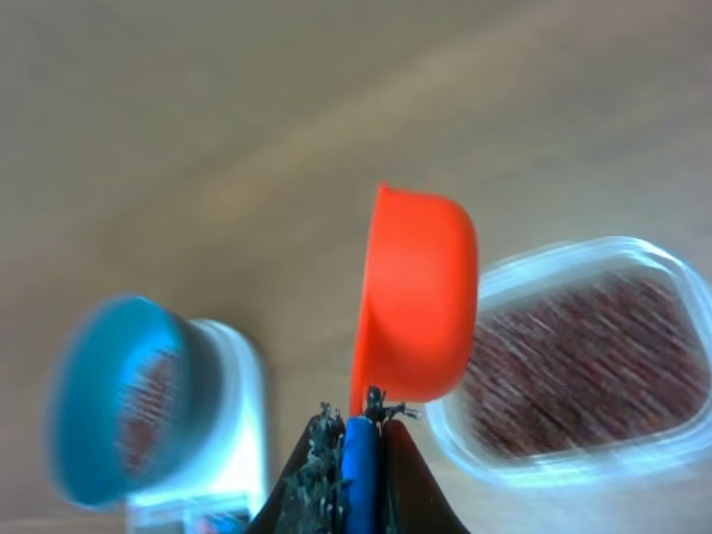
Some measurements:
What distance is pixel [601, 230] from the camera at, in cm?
approximately 33.9 centimetres
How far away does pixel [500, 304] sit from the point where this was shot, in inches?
approximately 12.7 inches
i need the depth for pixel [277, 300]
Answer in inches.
approximately 19.1 inches
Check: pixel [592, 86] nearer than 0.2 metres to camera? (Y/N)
N
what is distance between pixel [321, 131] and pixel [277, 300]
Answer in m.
approximately 0.187 metres
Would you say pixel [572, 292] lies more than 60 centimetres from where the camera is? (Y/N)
N
